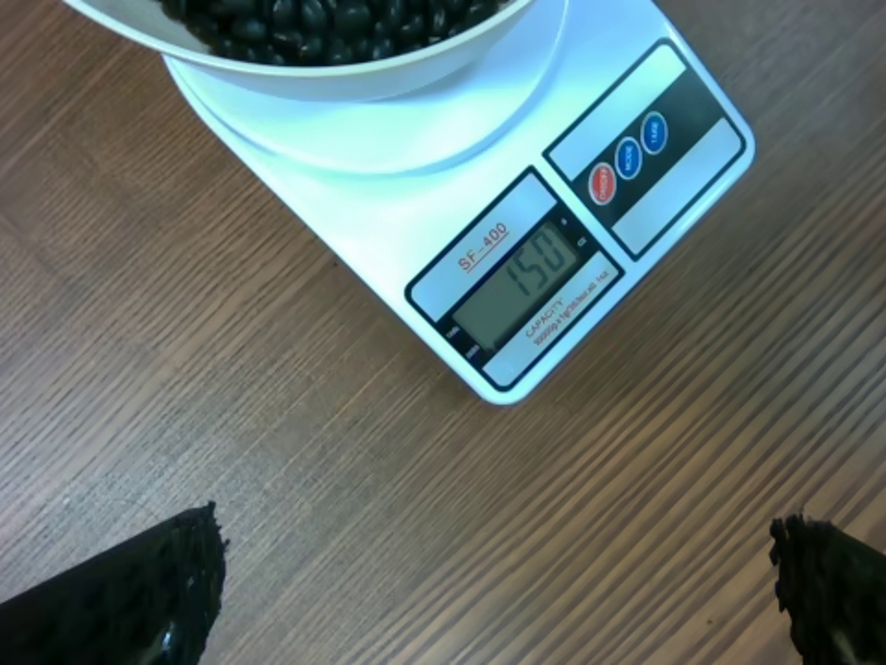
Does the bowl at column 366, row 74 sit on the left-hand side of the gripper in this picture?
Yes
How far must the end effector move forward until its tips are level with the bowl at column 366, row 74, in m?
0.078
